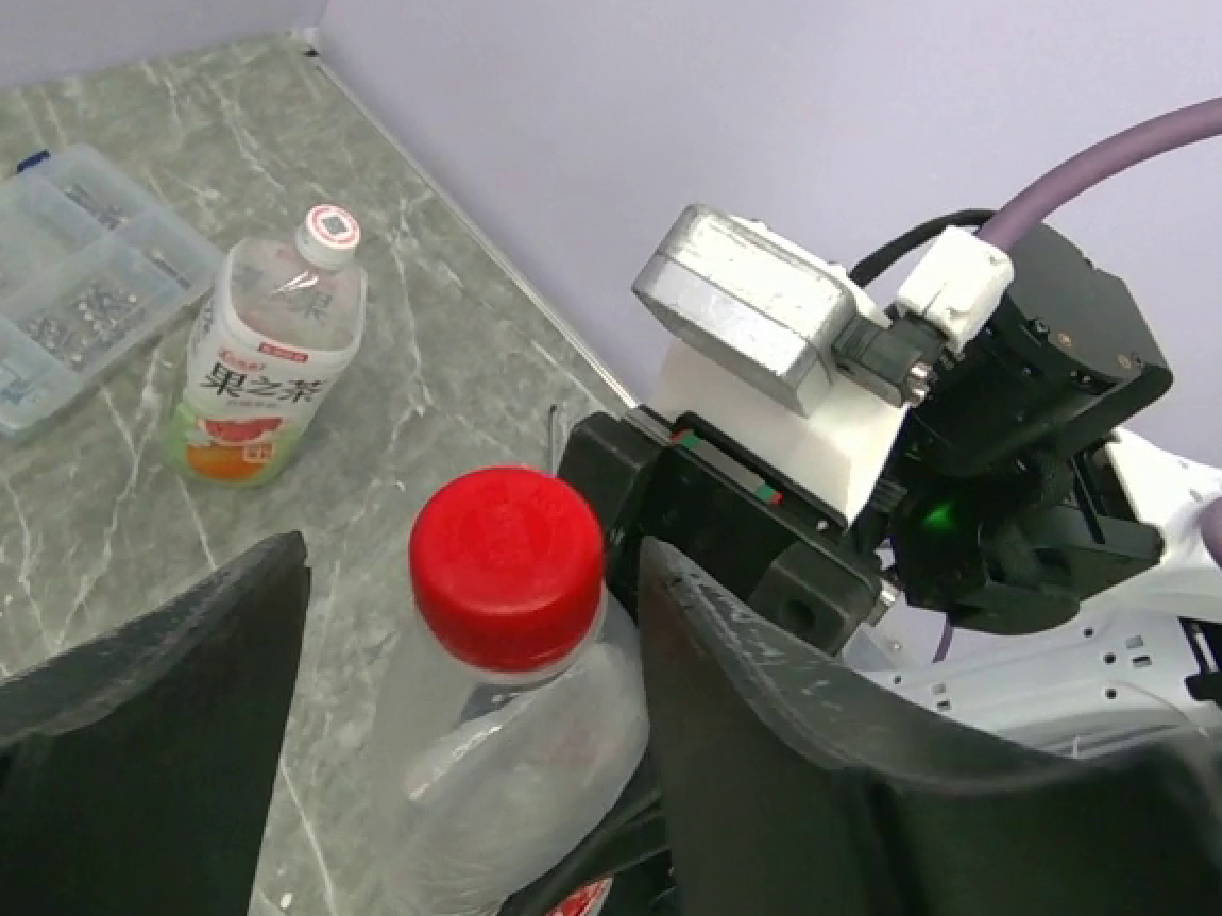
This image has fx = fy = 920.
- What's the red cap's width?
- Roughly 3.3 cm.
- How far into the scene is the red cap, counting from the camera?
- Roughly 15.3 cm.
